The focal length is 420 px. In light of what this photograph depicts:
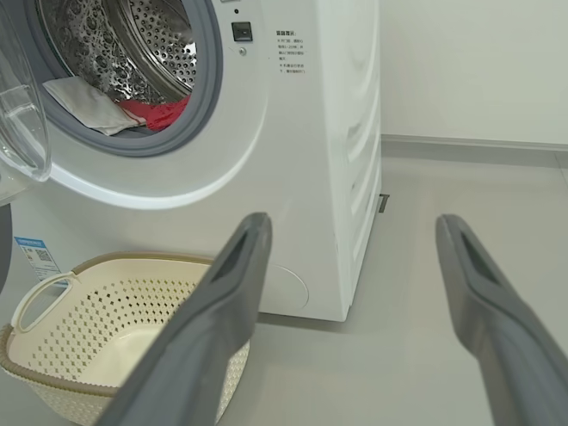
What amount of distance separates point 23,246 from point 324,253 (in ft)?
1.738

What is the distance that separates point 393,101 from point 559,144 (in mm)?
410

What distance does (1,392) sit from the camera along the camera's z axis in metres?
0.654

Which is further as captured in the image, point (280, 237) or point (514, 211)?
point (514, 211)

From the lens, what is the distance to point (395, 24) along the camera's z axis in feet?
3.070

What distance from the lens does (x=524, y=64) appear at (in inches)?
34.73

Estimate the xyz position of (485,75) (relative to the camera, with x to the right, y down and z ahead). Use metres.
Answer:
(0.459, -0.315, 0.917)

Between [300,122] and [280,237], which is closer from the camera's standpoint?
[300,122]

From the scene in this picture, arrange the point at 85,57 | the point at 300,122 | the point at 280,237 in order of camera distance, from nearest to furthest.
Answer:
the point at 300,122, the point at 280,237, the point at 85,57

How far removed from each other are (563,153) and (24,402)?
48.96 inches

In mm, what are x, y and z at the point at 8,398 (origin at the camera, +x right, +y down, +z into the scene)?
(-395, 268, 643)

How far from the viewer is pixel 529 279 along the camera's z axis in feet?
2.178

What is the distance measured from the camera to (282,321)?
0.686m

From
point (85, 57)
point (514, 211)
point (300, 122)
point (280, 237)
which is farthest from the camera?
point (514, 211)

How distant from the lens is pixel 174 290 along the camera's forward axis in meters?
0.673

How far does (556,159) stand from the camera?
100.8 centimetres

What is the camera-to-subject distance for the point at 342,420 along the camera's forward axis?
0.518 meters

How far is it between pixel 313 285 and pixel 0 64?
17.32 inches

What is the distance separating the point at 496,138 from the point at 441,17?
1.022 ft

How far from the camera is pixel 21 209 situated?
716 mm

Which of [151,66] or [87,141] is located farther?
[151,66]

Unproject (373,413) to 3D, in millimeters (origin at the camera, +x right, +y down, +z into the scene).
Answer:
(113, 254, 517)

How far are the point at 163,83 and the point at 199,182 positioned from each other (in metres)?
0.268
